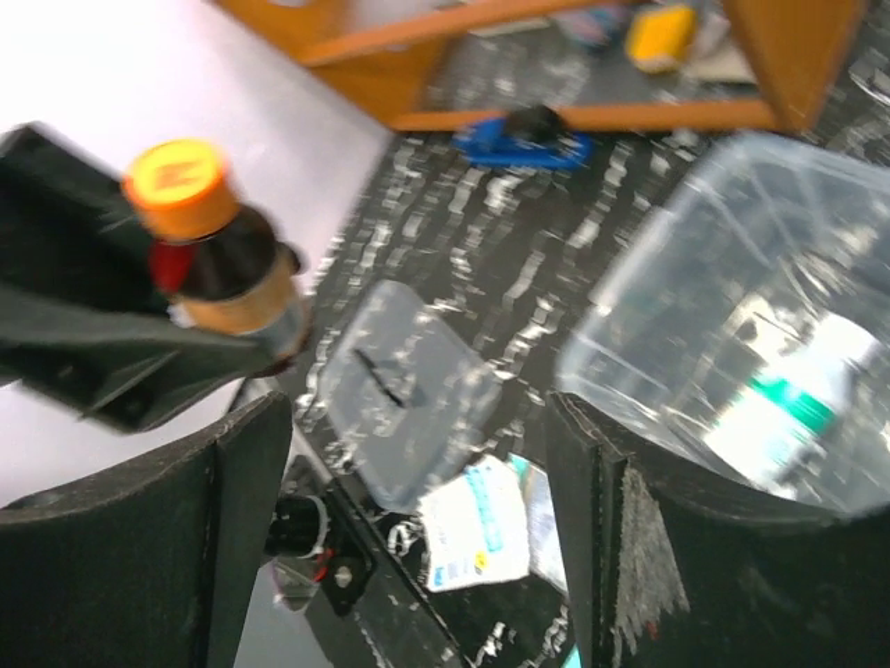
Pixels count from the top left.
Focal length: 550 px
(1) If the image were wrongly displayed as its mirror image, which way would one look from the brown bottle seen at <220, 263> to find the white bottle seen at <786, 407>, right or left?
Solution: left
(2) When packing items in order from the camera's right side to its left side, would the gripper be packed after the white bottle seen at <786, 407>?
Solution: yes
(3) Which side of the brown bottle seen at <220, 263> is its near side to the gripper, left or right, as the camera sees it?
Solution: right
